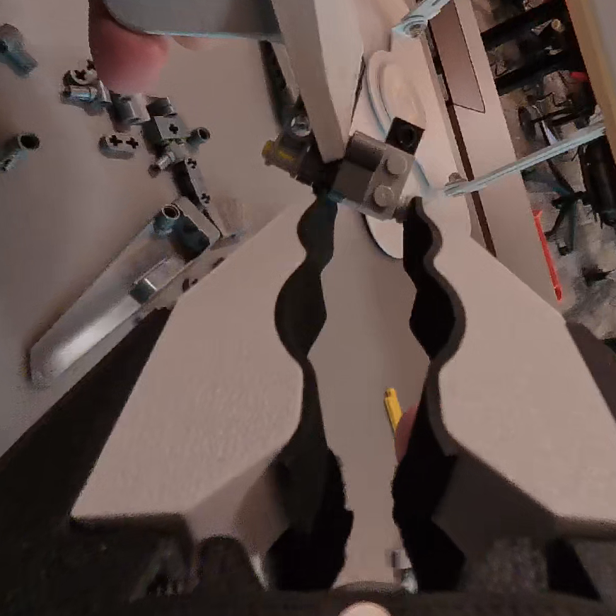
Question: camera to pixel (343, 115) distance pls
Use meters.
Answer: Depth: 0.124m.

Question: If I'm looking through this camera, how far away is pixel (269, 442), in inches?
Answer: 2.9in from the camera.

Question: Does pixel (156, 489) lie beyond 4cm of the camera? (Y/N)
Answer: Y

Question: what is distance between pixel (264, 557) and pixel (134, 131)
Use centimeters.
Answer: It comes to 18.2cm.

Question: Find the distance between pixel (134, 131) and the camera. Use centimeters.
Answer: Maybe 23.7cm.

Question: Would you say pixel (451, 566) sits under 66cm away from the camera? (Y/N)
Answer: Y

